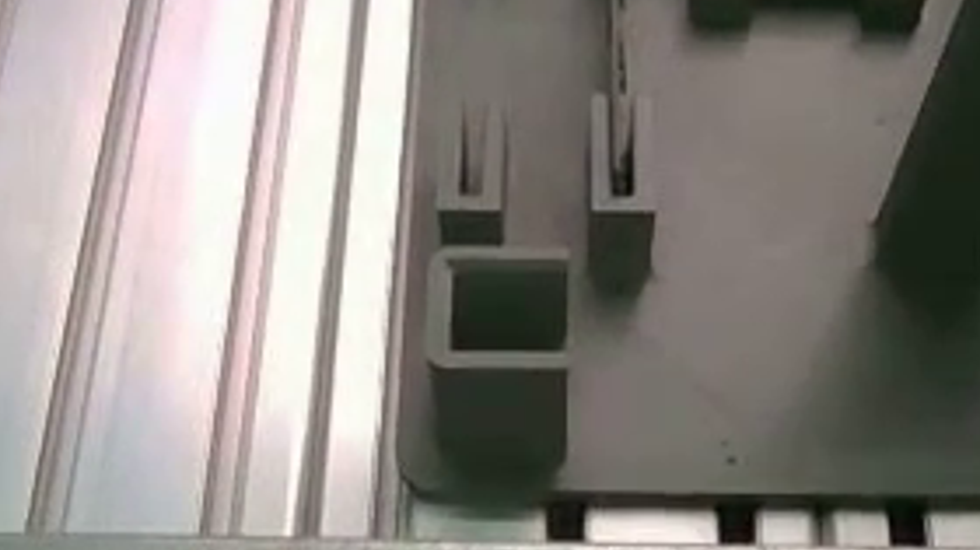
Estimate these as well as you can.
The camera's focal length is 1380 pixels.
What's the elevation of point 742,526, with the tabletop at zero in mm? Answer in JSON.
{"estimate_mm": 0}
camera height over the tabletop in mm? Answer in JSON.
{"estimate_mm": 294}
